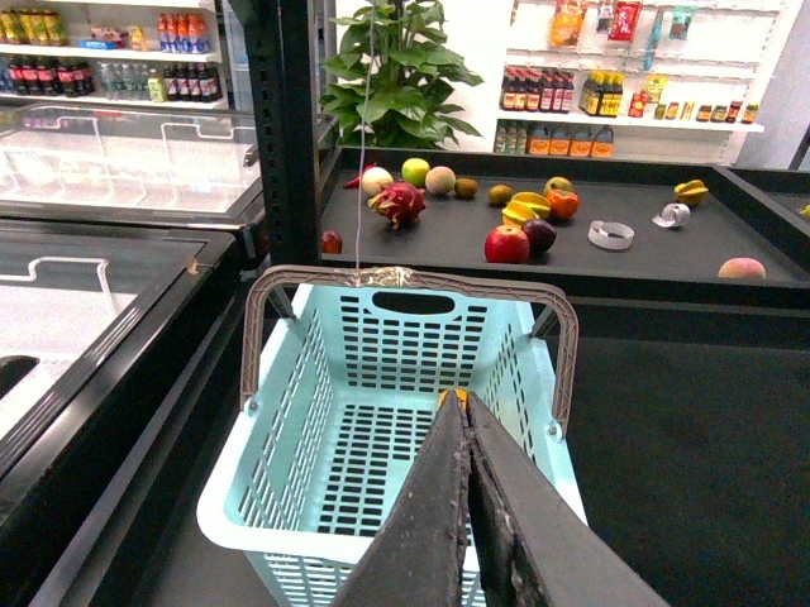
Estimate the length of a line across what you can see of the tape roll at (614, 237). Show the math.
Actual size: about 10.3 cm
Opposite edges: (588, 234), (631, 238)
Size in pixels = sqrt((631 - 588)^2 + (238 - 234)^2) = 43 px
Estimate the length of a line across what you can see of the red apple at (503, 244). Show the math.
Actual size: about 9.6 cm
Opposite edges: (485, 244), (529, 244)
Size in pixels = 529 - 485 = 44 px
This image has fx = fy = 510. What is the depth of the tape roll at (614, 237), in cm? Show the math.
Depth = focal length * actual size / size in pixels = 510 * 10.3 / 43 = 122.2 cm
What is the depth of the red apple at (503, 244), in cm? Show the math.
Depth = focal length * actual size / size in pixels = 510 * 9.6 / 44 = 111.3 cm
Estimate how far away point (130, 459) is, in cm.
55.5
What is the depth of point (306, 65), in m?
0.743
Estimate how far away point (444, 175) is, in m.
1.445
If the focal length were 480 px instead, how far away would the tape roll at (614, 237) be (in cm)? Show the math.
Depth = focal length * actual size / size in pixels = 480 * 10.3 / 43 = 115.0 cm
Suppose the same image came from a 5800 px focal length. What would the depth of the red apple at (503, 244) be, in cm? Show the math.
Depth = focal length * actual size / size in pixels = 5800 * 9.6 / 44 = 1265.5 cm
